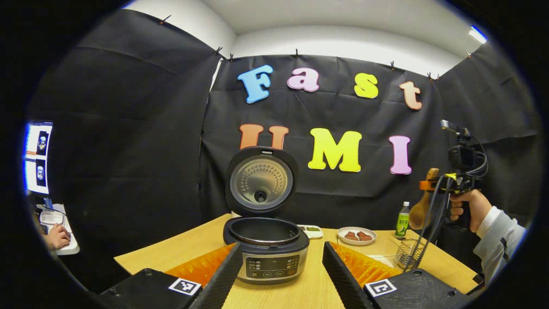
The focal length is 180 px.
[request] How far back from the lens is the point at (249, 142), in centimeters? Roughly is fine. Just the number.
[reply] 104
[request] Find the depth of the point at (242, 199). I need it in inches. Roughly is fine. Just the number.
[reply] 19
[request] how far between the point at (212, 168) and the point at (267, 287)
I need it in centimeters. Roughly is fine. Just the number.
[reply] 89
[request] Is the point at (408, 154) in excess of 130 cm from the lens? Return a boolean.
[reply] false
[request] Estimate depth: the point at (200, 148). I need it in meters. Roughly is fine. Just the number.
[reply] 1.08
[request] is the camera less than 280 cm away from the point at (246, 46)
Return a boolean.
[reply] true
